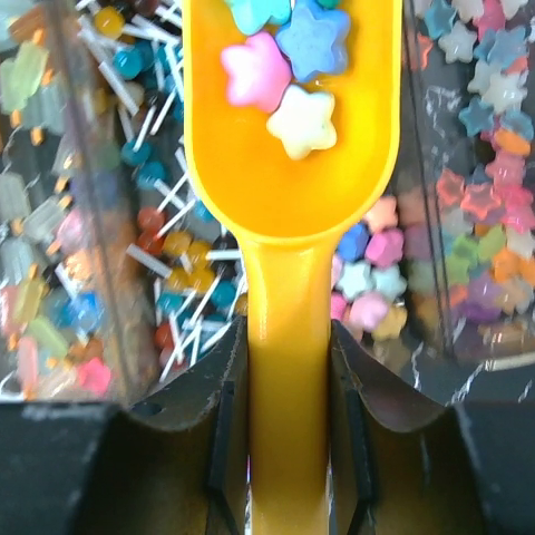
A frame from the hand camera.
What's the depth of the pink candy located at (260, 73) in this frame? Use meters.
0.107

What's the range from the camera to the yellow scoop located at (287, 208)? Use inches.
4.2

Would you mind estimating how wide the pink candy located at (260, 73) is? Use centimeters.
1.5

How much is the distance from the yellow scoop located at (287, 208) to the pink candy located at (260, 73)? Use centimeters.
3.4

